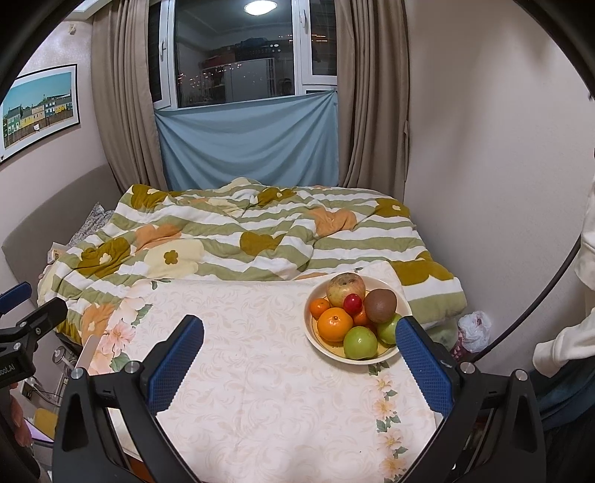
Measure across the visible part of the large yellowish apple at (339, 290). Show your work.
Real size ≈ 7.0 cm
Opposite edges: (326, 296), (364, 282)
Size in the image = sqrt((364 - 326)^2 + (296 - 282)^2) = 40 px
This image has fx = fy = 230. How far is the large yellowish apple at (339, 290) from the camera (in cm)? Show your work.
Depth = focal length * real size / size in the image = 230 * 7.0 / 40 = 40.2 cm
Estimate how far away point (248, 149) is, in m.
1.452
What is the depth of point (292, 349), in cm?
36.1
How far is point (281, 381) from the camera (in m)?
0.314
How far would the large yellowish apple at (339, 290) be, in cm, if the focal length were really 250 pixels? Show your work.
Depth = focal length * real size / size in the image = 250 * 7.0 / 40 = 43.8 cm
